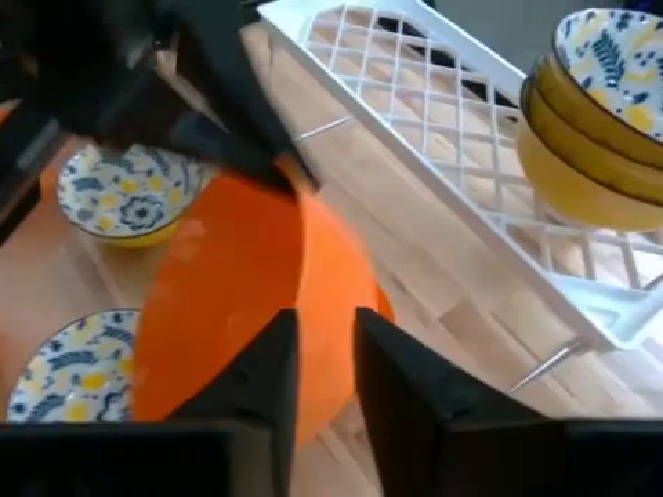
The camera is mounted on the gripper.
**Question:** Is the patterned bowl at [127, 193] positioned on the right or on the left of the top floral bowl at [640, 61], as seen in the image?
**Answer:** left

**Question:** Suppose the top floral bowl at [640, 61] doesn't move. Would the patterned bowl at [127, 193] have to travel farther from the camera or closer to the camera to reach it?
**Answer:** closer

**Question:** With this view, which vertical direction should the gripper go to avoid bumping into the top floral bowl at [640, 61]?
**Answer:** down

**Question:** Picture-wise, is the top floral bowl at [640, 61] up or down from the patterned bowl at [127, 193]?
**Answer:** up

